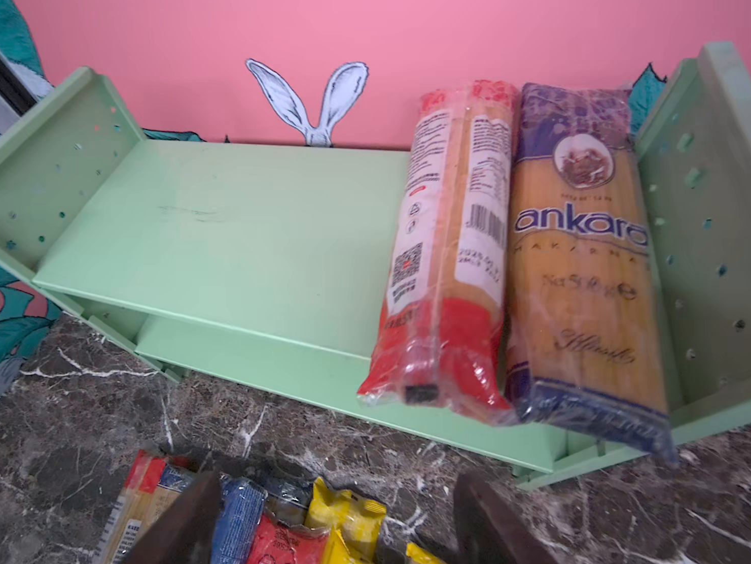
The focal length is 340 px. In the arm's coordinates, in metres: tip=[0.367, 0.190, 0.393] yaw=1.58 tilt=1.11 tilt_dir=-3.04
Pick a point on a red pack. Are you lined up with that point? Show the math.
Red pack: pixel (289, 548)
Spot straight below the gripper: (388, 543)
Error right in the image ≈ -0.101 m
Error up in the image ≈ -0.005 m
Image right, in the arm's axes = (cos(yaw), sin(yaw)) = (cos(1.58), sin(1.58)) = (-0.009, 1.000)
Image up, in the arm's axes = (-sin(yaw), cos(yaw)) = (-1.000, -0.009)
Move = error right · image right + error up · image up = -0.101 · (-0.009, 1.000) + (-0.005) · (-1.000, -0.009) = (0.006, -0.101) m
New position = tip + move = (0.367, 0.190) + (0.006, -0.101) = (0.373, 0.089) m
Distance to move = √(0.006² + (-0.101)²) = 0.101 m
Lined up (within 0.02 m)? 0.101 ≥ 0.02, so no
